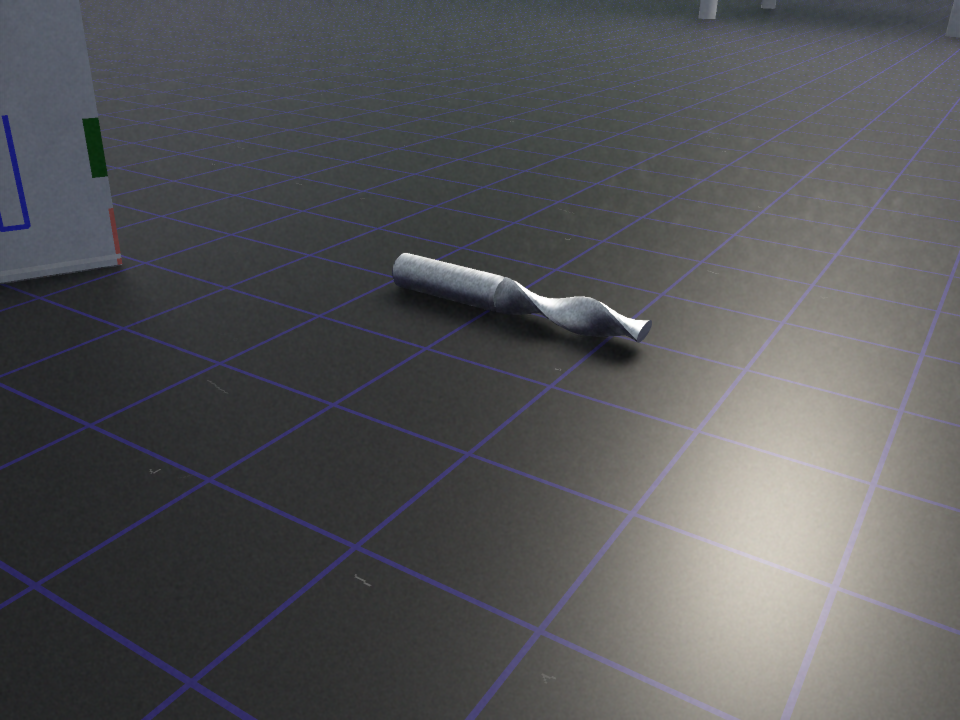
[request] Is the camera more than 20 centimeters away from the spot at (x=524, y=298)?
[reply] yes
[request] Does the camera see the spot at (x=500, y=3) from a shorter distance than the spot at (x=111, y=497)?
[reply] no
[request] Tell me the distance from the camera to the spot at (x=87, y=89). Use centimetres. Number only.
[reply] 28.3
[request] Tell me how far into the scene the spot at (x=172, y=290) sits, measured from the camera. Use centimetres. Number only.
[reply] 29.2
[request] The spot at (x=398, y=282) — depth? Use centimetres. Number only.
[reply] 29.5
